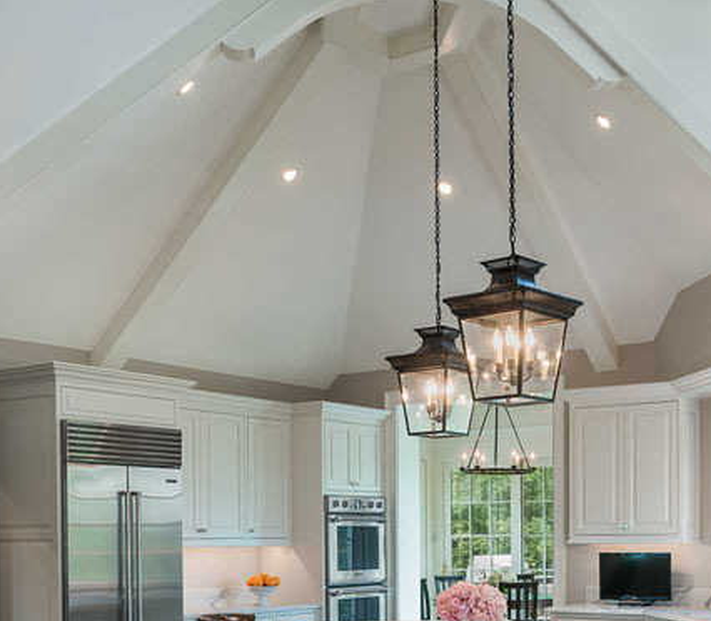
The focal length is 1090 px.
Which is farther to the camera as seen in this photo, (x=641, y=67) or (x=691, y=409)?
(x=691, y=409)

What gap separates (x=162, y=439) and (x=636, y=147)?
3.65m

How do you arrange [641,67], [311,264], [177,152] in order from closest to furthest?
1. [641,67]
2. [177,152]
3. [311,264]

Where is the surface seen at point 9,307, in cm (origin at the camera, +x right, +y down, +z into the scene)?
(-221, 1, 736)

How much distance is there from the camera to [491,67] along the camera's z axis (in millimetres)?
7043

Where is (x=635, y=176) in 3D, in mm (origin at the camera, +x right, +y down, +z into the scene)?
(1815, -863, 7031)

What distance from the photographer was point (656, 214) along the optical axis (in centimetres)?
720

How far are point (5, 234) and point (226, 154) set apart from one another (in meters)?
1.49

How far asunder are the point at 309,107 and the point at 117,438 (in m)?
2.50

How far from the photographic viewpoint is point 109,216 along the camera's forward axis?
7227 millimetres

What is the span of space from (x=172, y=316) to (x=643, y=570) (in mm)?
3956

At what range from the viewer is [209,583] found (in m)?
8.33

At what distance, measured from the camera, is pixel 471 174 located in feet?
26.5

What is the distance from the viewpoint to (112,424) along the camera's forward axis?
23.5ft

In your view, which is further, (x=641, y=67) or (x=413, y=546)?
(x=413, y=546)

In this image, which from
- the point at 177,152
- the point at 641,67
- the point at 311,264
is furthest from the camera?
the point at 311,264

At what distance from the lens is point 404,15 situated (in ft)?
22.6

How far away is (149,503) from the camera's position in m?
7.28

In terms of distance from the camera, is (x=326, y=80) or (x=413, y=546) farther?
(x=413, y=546)

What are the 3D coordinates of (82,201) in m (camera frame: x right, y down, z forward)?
(-1.63, -0.64, 6.96)

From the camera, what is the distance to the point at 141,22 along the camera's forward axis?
5317 millimetres

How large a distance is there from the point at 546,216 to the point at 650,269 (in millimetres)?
841

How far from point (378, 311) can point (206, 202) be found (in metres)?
2.15
